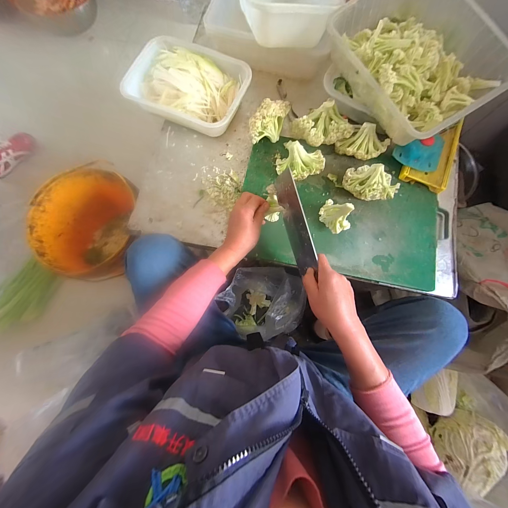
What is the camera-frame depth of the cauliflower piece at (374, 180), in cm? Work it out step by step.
Opposite edges: (342, 186), (400, 183)
Real size across the view ≈ 13.0 cm
Apparent size = √((400 - 342)² + (186 - 183)²) = 58 px
Focal length ≈ 220 px
Depth = focal length × real size / apparent size = 220 × 13.0 / 58 = 49.3 cm
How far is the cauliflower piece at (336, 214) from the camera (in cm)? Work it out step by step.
Opposite edges: (319, 209), (354, 209)
Real size across the view ≈ 7.4 cm
Apparent size = 354 - 319 = 35 px
Depth = focal length × real size / apparent size = 220 × 7.4 / 35 = 46.5 cm
